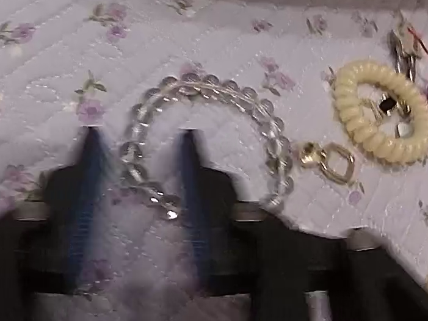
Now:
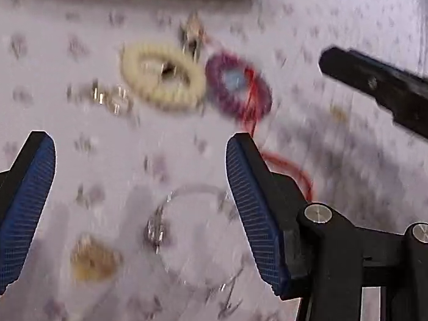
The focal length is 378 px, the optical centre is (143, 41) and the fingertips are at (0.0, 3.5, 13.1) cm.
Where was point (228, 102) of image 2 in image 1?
out of view
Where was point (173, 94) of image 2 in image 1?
[398, 140]
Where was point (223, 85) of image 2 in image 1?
out of view
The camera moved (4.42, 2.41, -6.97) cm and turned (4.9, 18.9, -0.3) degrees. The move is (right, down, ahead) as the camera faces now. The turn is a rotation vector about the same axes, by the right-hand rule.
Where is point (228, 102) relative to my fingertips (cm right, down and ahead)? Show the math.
Match in image 1: out of view, so can't triangulate
Estimated depth ≈ 23.4 cm
Right of the camera = (x - centre x) · depth / focal length = (228 - 143) · 23.4 / 378 = 5.3 cm
Down from the camera = (y - centre y) · depth / focal length = (102 - 41) · 23.4 / 378 = 3.8 cm
Offset = (right, down, depth) - fingertips = (5.3, 3.8, 23.4) - (0.0, 3.5, 13.1) = (5.3, 0.3, 10.3) cm
Between the fingers? no
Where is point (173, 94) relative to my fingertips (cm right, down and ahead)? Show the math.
Match in image 1: (398, 140)
Lens distortion: too large to triangulate
Estimated depth ≈ 21.9 cm
Right of the camera = (x - centre x) · depth / focal length = (173 - 143) · 21.9 / 378 = 1.7 cm
Down from the camera = (y - centre y) · depth / focal length = (94 - 41) · 21.9 / 378 = 3.1 cm
Offset = (right, down, depth) - fingertips = (1.7, 3.1, 21.9) - (0.0, 3.5, 13.1) = (1.7, -0.4, 8.8) cm
Between the fingers? no
